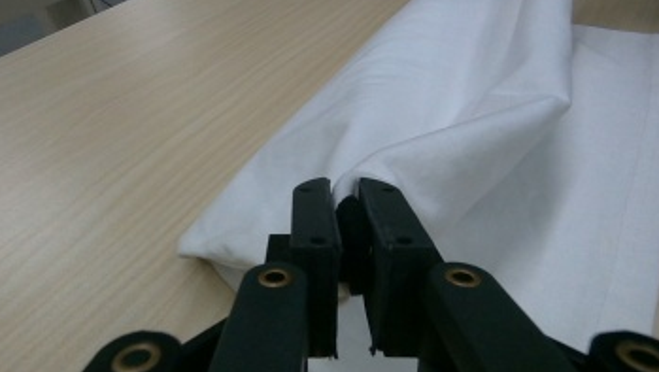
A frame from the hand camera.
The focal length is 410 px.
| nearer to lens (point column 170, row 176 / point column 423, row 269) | Point column 423, row 269. |
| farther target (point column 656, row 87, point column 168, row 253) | Point column 656, row 87. |
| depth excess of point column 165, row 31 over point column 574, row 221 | 16.7 cm. |
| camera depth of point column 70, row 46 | 36.4 cm. |
